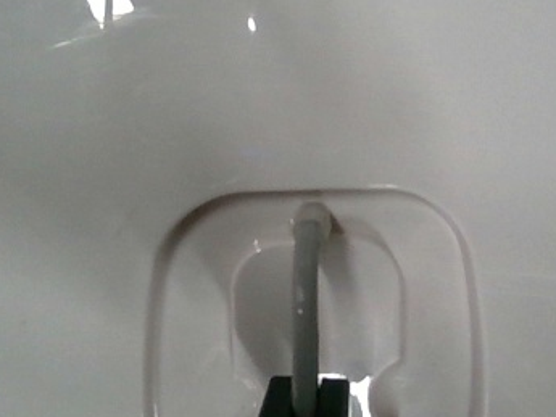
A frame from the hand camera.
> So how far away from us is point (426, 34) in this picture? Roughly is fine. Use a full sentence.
The depth of point (426, 34) is 16 cm.
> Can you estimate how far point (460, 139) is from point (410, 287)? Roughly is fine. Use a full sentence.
The estimated distance from point (460, 139) to point (410, 287) is 4 cm.
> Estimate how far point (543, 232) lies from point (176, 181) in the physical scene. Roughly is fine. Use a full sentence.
The direct distance between point (176, 181) and point (543, 232) works out to 10 cm.
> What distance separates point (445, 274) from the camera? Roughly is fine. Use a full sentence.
Point (445, 274) lies at roughly 17 cm from the camera.
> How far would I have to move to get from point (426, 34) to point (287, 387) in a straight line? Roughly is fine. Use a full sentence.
The estimated distance from point (287, 387) to point (426, 34) is 10 cm.
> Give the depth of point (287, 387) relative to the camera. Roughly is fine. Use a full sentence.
The camera sees point (287, 387) at a depth of 15 cm.
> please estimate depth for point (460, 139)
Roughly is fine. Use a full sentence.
From where the picture was taken, point (460, 139) is about 16 cm away.
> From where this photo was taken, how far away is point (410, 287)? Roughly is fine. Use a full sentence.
Along the camera's viewing axis, point (410, 287) is 17 cm out.
